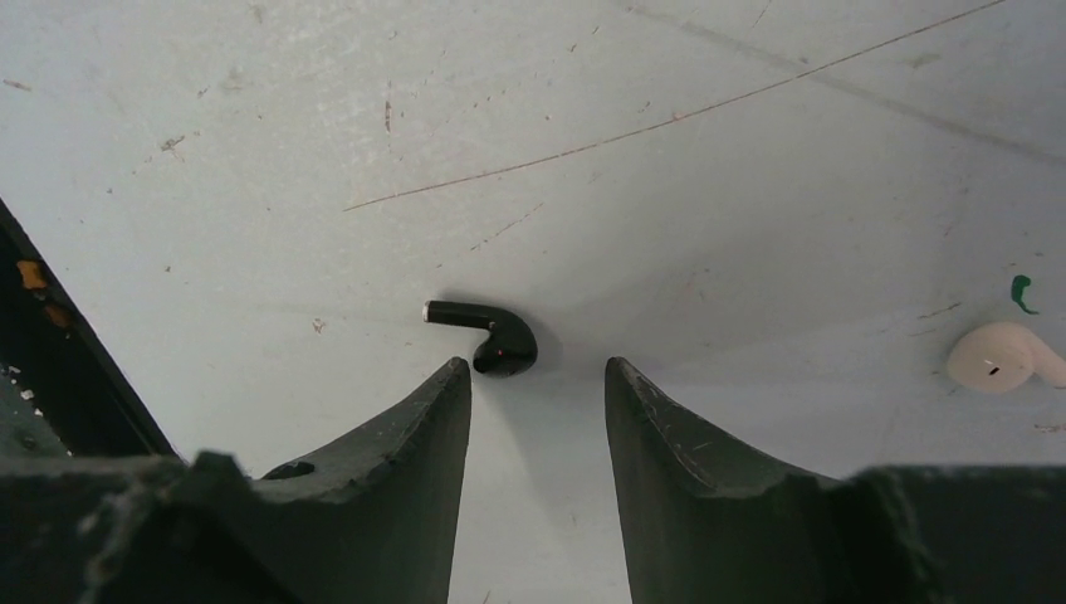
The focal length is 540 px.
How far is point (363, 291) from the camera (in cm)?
14.9
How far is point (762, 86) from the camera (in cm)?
11.9
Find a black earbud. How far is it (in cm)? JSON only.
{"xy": [504, 355], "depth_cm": 14.5}
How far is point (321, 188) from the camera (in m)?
0.138
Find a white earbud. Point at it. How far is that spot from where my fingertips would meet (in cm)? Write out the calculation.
Where the fingertips would meet: pixel (534, 367), depth ≈ 14.9 cm
White earbud: pixel (1001, 352), depth ≈ 12.9 cm
Forward = object depth - fingertip depth = 12.9 - 14.9 = -2.0 cm
Right of the fingertips ≈ 11.2 cm
Down from the fingertips ≈ -0.6 cm
Straight-line distance = √(forward² + right² + down²) = √((-2.0)² + 11.2² + (-0.6)²) = 11.4 cm
